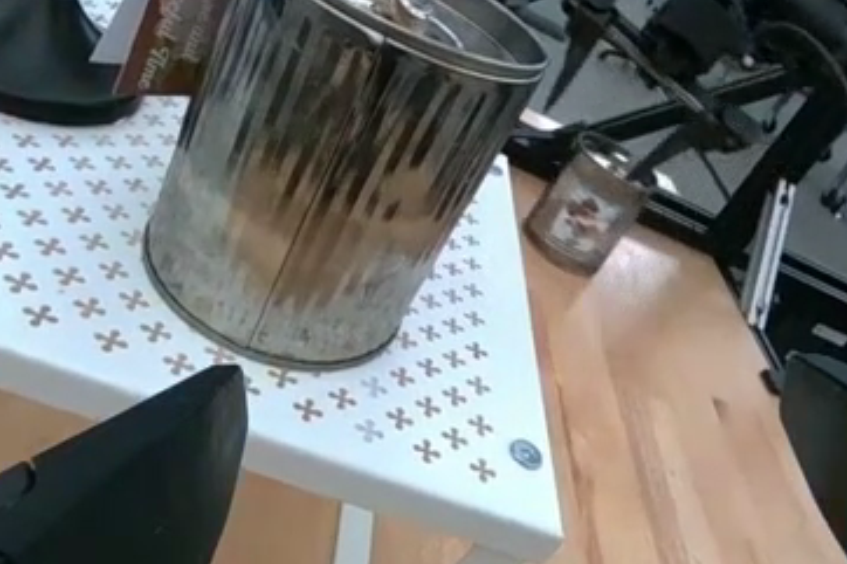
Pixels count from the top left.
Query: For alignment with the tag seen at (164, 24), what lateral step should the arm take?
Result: 77 millimeters to the left, more or less.
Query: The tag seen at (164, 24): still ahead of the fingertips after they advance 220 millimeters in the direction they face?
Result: No.
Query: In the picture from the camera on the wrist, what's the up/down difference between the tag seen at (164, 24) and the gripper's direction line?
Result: That's 45 millimeters up, gripper frame.
